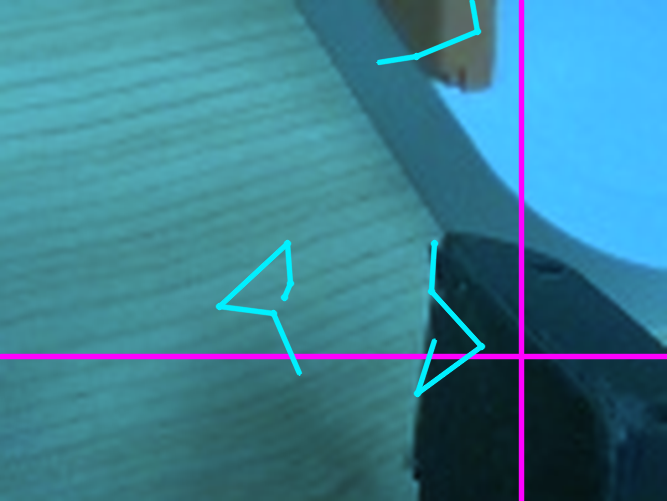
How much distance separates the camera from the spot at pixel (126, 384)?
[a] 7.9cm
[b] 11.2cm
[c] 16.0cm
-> [b] 11.2cm
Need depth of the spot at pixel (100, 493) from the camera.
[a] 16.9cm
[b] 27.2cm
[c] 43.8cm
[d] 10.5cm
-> [d] 10.5cm
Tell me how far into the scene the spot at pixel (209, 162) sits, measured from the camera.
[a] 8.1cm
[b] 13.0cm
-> [b] 13.0cm
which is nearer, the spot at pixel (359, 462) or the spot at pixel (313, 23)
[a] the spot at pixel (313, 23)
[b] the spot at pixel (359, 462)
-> [b] the spot at pixel (359, 462)
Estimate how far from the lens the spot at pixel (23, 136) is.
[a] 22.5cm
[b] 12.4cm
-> [b] 12.4cm
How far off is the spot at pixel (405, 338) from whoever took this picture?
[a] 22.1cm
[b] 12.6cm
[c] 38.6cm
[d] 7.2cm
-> [b] 12.6cm
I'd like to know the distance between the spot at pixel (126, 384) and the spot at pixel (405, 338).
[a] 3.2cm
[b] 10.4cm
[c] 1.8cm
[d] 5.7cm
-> [a] 3.2cm
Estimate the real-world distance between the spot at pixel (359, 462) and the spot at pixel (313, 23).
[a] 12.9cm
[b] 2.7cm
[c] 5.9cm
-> [c] 5.9cm
